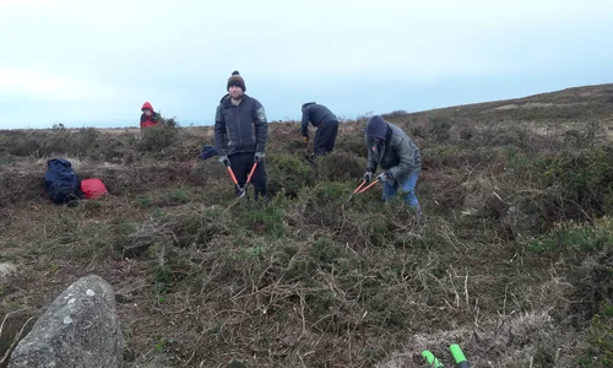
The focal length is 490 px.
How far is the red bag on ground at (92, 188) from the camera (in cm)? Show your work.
Opposite edges: (80, 188), (107, 188)
Real size ~ 37.9 cm
Size in the image = 107 - 80 = 27 px
Depth = focal length * real size / size in the image = 490 * 37.9 / 27 = 687.8 cm
